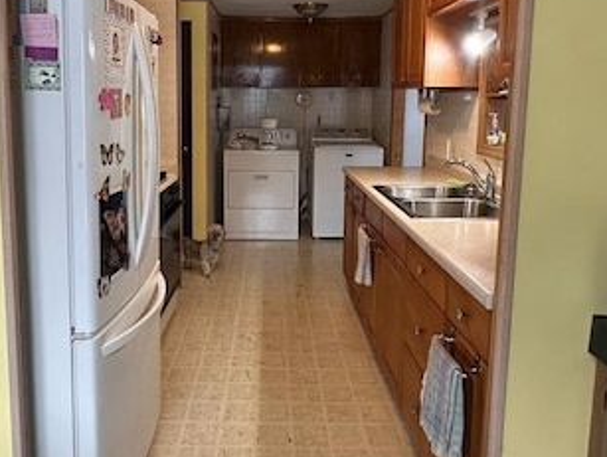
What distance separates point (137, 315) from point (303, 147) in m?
4.10

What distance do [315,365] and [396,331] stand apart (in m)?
0.59

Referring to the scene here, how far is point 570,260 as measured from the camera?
1.30 metres

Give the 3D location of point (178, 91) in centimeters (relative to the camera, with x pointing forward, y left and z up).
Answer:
(343, 86, 95)

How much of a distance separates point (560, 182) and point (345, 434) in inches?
55.8

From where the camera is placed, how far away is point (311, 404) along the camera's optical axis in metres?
2.43

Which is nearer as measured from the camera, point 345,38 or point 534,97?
point 534,97

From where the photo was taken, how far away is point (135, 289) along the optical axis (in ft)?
5.43

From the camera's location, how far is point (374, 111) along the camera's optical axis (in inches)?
213

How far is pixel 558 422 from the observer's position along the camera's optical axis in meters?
1.39

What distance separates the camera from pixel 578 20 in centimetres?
117

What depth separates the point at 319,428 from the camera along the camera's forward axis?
2274 millimetres

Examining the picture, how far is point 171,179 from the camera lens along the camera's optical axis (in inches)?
116

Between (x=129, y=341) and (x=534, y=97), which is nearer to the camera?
(x=534, y=97)

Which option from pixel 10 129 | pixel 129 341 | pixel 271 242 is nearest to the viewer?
pixel 10 129

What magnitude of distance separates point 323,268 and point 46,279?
118 inches

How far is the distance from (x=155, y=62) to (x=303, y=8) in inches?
111

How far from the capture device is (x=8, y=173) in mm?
1184

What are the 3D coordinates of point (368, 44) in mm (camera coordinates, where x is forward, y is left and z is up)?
(5151, -642, 1882)

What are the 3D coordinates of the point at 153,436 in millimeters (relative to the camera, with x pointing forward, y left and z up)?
(2060, 578, -765)

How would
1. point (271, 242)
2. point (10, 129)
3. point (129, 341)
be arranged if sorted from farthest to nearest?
point (271, 242), point (129, 341), point (10, 129)

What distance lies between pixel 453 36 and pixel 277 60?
270 centimetres
